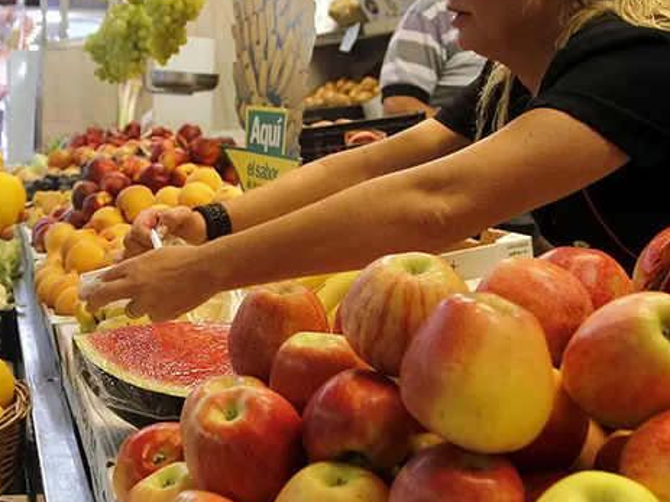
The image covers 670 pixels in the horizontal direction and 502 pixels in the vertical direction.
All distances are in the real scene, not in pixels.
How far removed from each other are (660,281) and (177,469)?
0.49m

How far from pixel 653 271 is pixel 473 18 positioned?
2.70 feet

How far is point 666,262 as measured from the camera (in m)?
0.89

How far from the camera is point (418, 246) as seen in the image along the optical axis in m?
1.23

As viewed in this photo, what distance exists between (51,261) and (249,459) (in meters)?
1.99

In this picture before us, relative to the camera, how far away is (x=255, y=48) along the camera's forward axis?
96.6 inches

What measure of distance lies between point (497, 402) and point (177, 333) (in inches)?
38.0

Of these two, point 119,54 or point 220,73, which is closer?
point 119,54

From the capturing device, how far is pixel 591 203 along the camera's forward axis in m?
1.55

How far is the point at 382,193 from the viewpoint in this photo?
122cm

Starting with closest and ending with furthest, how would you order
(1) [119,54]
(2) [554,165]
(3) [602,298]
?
(3) [602,298], (2) [554,165], (1) [119,54]

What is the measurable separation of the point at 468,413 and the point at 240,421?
226 mm

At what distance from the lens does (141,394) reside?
125 cm

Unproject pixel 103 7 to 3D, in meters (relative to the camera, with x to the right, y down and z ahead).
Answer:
(-2.28, -2.41, 8.90)

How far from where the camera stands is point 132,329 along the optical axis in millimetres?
1557

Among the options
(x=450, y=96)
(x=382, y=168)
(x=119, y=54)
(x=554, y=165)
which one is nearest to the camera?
(x=554, y=165)

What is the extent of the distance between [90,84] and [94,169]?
449 cm

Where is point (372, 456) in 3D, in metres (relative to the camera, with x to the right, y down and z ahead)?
(0.03, 0.17, 0.78)

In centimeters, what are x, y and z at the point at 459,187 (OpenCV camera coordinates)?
(16, -8, 123)

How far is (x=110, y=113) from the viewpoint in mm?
7838

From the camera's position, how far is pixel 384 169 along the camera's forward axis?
2.03 meters

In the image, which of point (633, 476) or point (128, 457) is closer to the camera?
point (633, 476)

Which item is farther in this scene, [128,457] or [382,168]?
[382,168]
